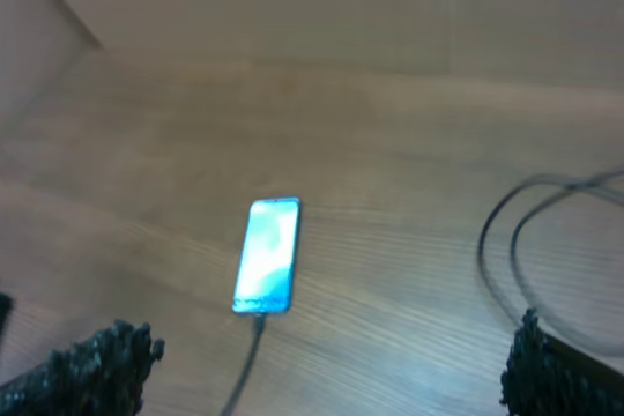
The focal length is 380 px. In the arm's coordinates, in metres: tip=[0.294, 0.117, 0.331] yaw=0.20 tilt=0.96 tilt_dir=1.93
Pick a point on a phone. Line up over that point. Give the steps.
Phone: pixel (261, 296)
Going straight down, the gripper lands at: (404, 401)
Offset right in the picture ≈ -0.168 m
Offset up in the picture ≈ 0.119 m
Picture right, in the arm's axes = (cos(yaw), sin(yaw)) = (cos(0.20), sin(0.20)) = (0.980, 0.199)
Picture up, in the arm's axes = (-sin(yaw), cos(yaw)) = (-0.199, 0.980)
Move = offset right × picture right + offset up × picture up = -0.168 × (0.980, 0.199) + 0.119 × (-0.199, 0.980) = (-0.188, 0.083) m
New position = tip + move = (0.294, 0.117) + (-0.188, 0.083) = (0.106, 0.200) m
Distance to move = √((-0.188)² + 0.083²) = 0.206 m
Lined up before the move (within 0.02 m)? 0.206 ≥ 0.02, so no
